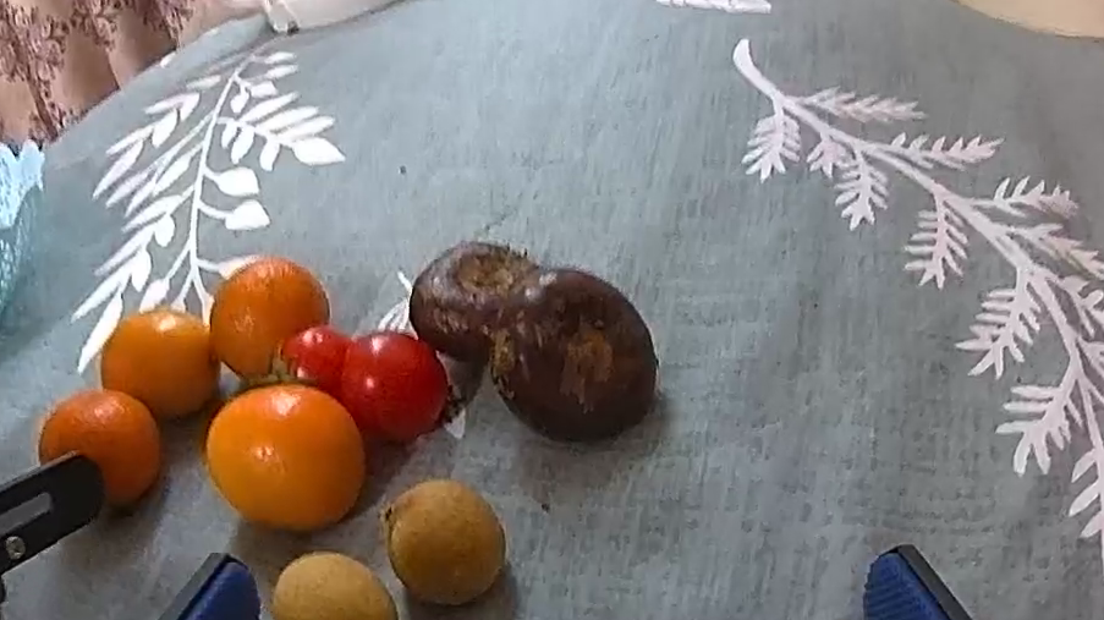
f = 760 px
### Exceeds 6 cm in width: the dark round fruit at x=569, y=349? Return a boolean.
False

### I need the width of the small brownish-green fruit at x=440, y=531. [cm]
Approx. 2.5 cm

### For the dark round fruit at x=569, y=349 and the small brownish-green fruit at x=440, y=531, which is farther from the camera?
The dark round fruit

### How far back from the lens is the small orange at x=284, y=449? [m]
Approx. 0.172 m

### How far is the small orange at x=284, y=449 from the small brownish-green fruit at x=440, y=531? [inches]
Approx. 1.8 in

